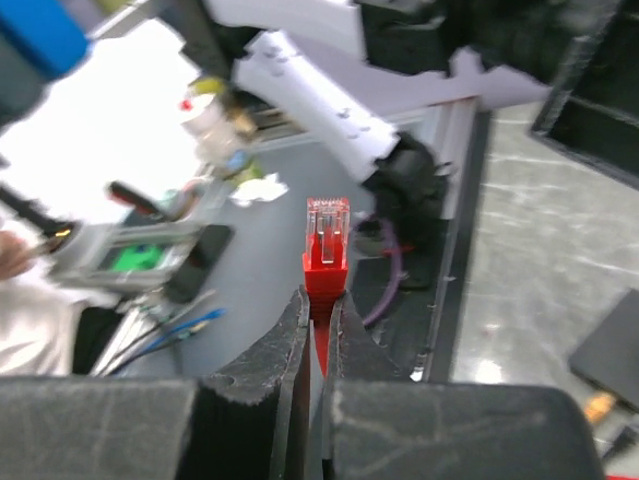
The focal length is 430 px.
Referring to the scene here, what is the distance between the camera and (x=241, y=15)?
1.369 feet

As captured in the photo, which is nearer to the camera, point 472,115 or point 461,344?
point 461,344

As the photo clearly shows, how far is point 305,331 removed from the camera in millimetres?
102

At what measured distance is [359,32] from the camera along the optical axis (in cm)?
34.1

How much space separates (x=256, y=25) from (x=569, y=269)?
42.1 centimetres

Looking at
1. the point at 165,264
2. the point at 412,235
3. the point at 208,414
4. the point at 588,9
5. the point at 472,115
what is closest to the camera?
the point at 208,414

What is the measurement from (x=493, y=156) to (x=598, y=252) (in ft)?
0.74

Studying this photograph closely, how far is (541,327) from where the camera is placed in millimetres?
445

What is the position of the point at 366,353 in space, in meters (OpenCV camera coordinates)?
(0.010, 0.023, 0.088)

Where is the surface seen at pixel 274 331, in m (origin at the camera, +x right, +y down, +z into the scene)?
(-0.011, 0.022, 0.103)

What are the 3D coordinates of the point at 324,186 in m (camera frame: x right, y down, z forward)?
(0.010, -0.096, 0.779)

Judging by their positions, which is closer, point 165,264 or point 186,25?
point 186,25

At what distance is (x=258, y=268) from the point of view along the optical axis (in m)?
0.72

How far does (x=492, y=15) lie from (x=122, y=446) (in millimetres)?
326

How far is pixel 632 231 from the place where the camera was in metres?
0.46

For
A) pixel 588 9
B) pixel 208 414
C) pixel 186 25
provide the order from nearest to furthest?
1. pixel 208 414
2. pixel 588 9
3. pixel 186 25

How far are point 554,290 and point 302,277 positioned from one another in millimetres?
347

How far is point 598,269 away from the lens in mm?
454

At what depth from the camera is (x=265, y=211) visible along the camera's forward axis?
2.672 feet

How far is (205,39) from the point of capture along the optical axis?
0.46 metres

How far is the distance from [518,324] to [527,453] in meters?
0.48

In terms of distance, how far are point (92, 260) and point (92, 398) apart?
1.03 metres

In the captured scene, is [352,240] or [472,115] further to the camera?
[472,115]
